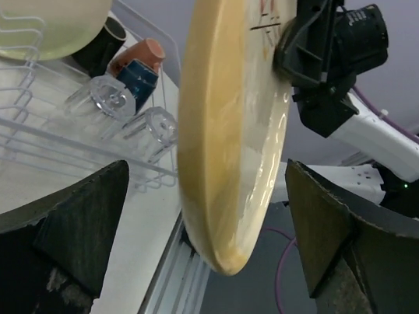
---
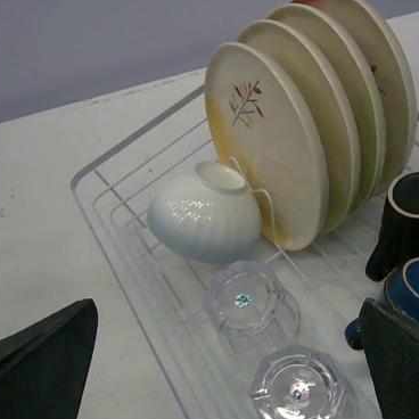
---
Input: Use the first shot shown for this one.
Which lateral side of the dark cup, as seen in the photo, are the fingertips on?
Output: right
